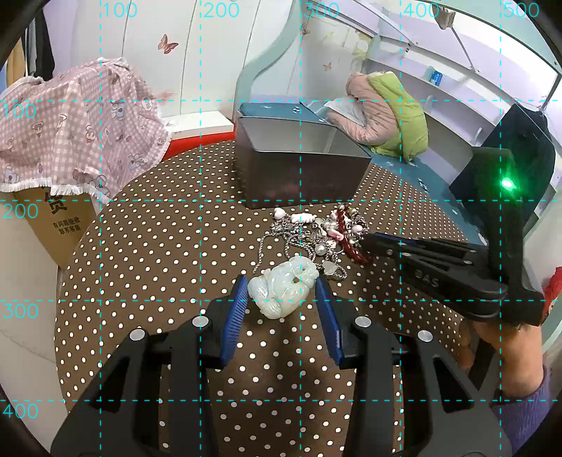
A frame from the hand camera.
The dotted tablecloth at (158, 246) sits 0.169 m from the camera.
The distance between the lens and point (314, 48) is 1.213 m.
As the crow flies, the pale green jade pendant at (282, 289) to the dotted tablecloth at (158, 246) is 0.123 m.
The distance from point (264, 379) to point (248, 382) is 0.011 m.
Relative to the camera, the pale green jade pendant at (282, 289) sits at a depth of 0.117 m.
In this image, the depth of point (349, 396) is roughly 0.114 m.
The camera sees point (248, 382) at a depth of 0.113 m.
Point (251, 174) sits 0.197 m from the camera.
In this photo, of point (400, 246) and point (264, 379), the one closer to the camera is point (264, 379).
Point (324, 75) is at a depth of 1.436 m.
